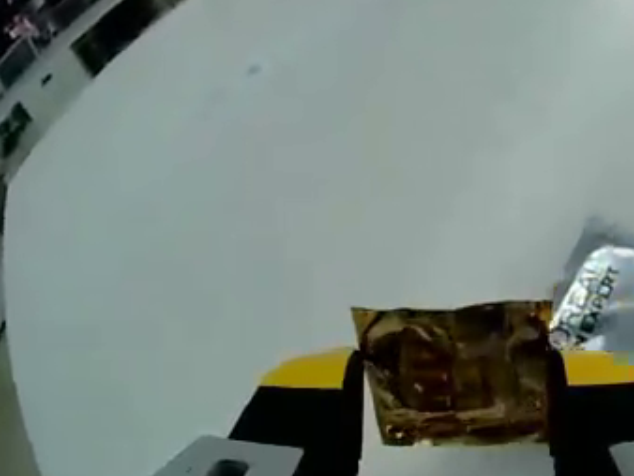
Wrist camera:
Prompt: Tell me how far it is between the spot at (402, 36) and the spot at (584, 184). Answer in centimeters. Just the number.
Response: 24

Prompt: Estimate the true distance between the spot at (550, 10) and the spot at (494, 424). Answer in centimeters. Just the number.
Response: 38

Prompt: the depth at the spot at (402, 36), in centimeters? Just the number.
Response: 35

